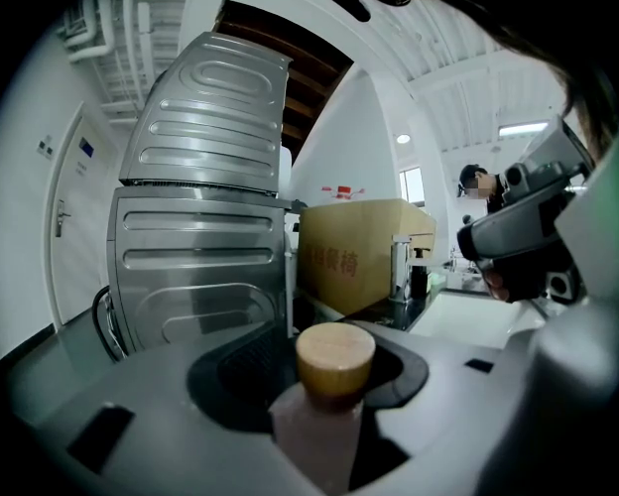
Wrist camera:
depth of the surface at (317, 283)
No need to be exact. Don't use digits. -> twenty-seven inches
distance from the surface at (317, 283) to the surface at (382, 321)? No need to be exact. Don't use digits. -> seventeen inches
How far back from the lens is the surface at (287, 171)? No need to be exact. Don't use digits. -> twenty inches
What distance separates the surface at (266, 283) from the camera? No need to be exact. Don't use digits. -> seventeen inches
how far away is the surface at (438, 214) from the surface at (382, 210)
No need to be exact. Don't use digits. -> fifty-four inches
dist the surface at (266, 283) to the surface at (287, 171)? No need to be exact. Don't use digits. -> sixteen inches
